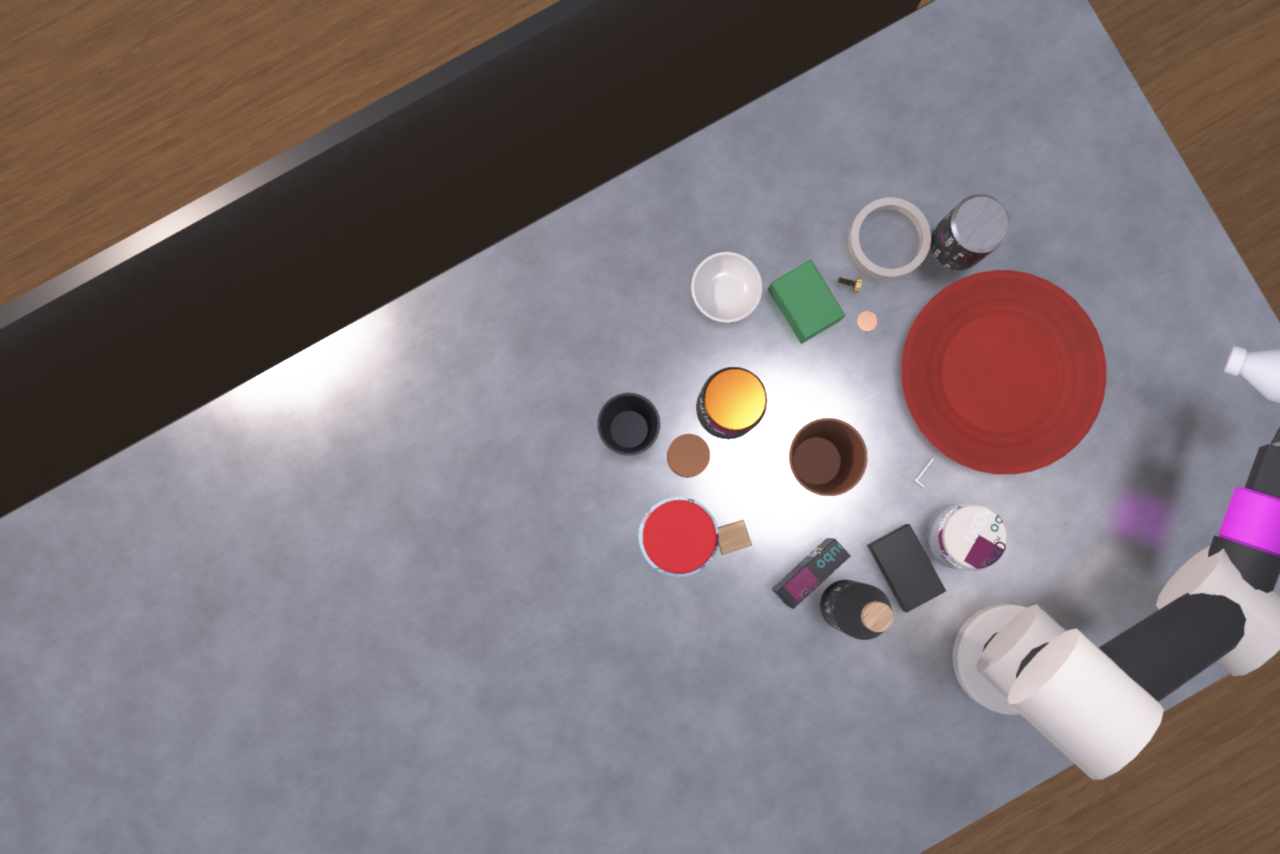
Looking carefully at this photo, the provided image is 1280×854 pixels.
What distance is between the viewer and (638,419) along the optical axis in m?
1.739

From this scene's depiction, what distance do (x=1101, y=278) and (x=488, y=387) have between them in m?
0.739

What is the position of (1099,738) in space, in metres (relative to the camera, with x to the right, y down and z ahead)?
(0.417, 0.283, 1.341)

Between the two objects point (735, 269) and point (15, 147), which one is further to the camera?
point (15, 147)

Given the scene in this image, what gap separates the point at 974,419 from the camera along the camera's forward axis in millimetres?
1741

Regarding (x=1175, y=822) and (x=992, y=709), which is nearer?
(x=992, y=709)

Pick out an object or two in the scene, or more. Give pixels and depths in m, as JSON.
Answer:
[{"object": "can", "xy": [970, 232], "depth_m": 1.636}, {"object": "box", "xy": [811, 572], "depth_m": 1.660}]

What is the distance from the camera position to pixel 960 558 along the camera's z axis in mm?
1639

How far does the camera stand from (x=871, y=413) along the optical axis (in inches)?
68.69

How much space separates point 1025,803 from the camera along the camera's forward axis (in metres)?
2.547

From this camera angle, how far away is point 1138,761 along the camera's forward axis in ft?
8.375

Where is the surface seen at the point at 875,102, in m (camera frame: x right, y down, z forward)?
(0.282, -0.389, 1.770)

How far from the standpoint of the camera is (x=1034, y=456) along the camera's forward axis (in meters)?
1.727

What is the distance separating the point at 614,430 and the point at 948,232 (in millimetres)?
444

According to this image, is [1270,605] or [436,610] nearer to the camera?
[1270,605]

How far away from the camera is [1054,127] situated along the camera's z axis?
1769mm

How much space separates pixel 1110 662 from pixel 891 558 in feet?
1.232

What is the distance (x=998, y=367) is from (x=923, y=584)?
273 mm
